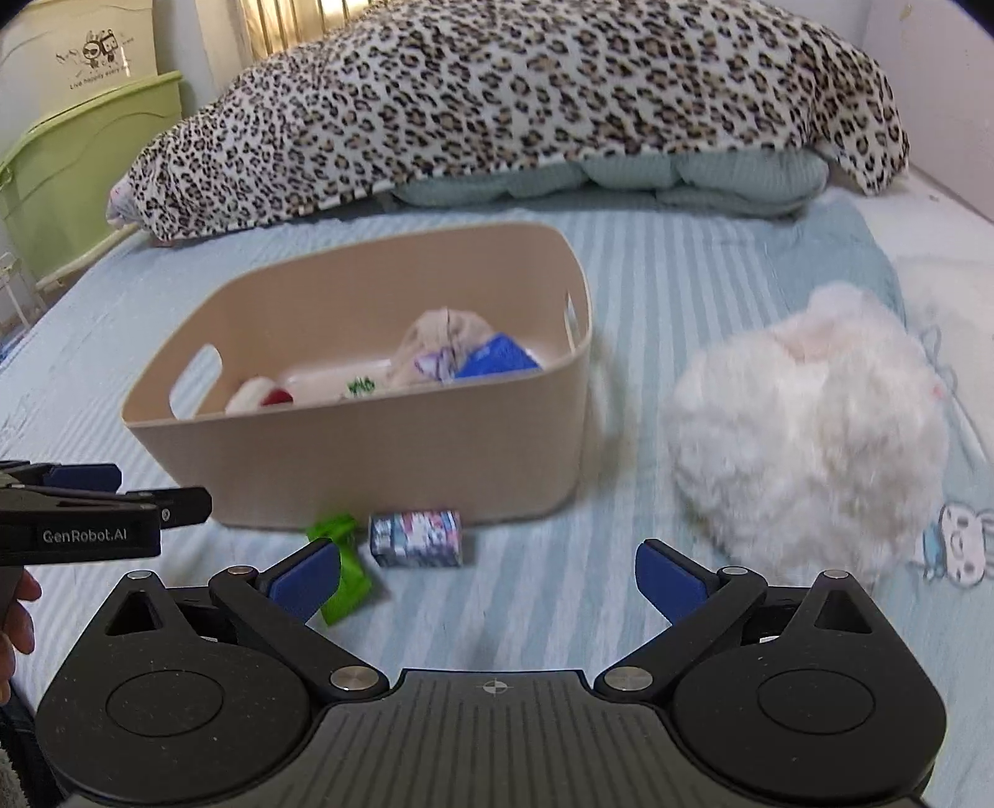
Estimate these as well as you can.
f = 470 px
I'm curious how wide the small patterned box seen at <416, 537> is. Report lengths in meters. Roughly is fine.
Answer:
0.03 m.
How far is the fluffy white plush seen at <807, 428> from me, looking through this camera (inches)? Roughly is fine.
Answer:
7 in.
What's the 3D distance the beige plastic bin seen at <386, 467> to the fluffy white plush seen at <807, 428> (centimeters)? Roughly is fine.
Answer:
21 cm.
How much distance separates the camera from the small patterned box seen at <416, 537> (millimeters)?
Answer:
248 mm.
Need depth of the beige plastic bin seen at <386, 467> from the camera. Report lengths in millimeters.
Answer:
227 mm.
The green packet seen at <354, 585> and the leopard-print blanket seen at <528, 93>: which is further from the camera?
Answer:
The leopard-print blanket.
